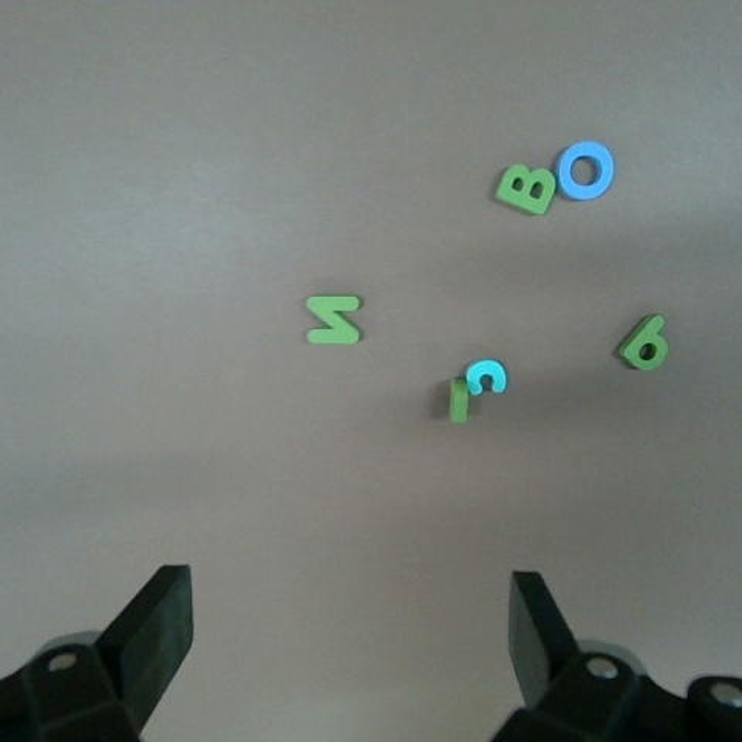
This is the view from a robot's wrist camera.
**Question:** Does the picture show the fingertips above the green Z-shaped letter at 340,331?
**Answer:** no

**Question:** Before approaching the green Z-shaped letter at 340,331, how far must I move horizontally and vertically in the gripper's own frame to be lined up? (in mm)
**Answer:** left 20mm; up 72mm

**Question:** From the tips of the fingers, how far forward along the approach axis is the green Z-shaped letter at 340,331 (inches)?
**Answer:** about 8.8in

